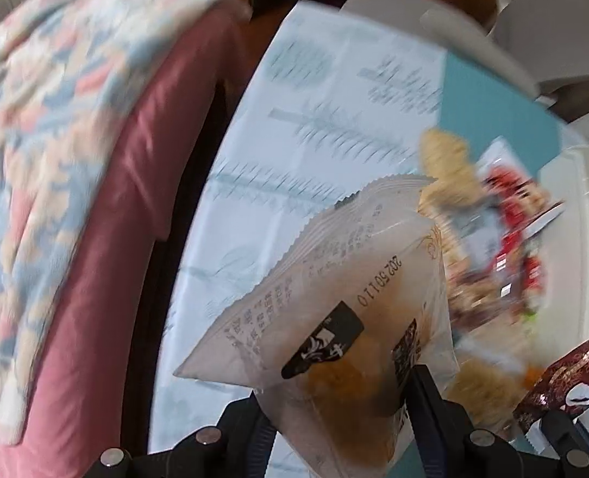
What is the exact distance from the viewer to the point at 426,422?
7.5 centimetres

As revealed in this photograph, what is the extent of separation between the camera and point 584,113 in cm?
48.1

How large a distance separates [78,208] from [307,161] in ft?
1.094

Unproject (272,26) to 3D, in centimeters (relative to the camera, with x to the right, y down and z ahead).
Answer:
(-12.7, -93.1, 125.0)

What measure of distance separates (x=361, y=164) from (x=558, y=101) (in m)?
0.646

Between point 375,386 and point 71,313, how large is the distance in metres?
0.483

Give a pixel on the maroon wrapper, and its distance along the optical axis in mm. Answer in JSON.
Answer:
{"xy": [571, 372], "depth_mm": 132}

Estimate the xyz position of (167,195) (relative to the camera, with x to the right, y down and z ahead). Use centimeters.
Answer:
(-24.4, -8.9, 60.8)

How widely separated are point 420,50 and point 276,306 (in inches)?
18.50

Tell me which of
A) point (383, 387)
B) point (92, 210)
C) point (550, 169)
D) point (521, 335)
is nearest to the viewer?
point (383, 387)

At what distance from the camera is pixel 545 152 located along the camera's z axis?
397 mm

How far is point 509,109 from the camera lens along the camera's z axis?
1.326ft

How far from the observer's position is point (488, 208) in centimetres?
35.2

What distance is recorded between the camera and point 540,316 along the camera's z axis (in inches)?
12.14

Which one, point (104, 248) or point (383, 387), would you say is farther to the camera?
point (104, 248)

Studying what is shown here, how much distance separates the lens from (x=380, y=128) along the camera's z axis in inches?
14.09

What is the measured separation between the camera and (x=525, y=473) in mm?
49

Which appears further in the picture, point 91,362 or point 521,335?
point 91,362
